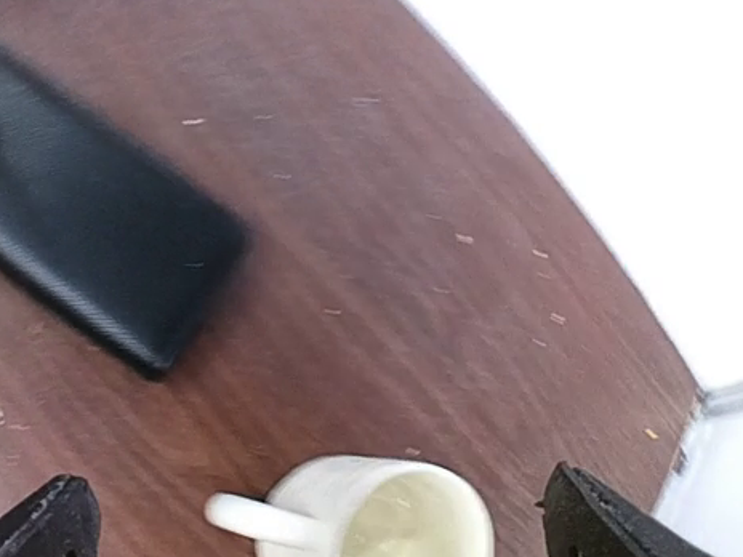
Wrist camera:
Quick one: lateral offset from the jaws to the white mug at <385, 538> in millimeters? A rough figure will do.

39 millimetres right

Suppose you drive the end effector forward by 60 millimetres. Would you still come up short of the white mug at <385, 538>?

Yes

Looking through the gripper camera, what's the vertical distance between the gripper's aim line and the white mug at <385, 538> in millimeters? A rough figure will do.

184 millimetres down

